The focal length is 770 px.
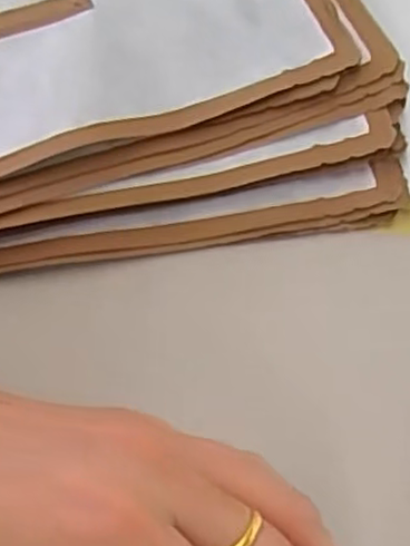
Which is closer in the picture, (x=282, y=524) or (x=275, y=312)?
(x=282, y=524)

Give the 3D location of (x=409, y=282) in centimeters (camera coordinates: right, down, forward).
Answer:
(7.7, 0.3, 31.0)

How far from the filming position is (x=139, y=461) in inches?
6.96

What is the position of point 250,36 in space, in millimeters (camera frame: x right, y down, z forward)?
(18, -99, 322)

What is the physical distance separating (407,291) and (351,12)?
12.5 centimetres

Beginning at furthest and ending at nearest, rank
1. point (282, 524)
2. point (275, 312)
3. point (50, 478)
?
point (275, 312)
point (282, 524)
point (50, 478)

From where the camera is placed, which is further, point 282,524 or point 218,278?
point 218,278

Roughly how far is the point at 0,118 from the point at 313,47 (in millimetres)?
132

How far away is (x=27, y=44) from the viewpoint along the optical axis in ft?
1.04

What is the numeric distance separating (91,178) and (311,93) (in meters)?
0.10

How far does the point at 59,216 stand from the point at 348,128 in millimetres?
123

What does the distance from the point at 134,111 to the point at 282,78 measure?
0.204 feet

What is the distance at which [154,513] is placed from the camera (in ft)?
0.56

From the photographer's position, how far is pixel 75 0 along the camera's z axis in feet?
1.08

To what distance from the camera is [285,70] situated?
317 mm

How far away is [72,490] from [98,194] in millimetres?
152

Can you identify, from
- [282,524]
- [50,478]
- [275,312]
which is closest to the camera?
[50,478]

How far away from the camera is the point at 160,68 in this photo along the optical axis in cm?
31.6

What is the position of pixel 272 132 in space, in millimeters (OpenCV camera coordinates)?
(26, -57, 316)

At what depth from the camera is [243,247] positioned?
12.27 inches

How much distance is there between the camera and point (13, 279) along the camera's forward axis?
0.29 metres

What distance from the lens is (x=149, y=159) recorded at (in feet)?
1.00

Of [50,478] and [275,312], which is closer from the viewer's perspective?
[50,478]
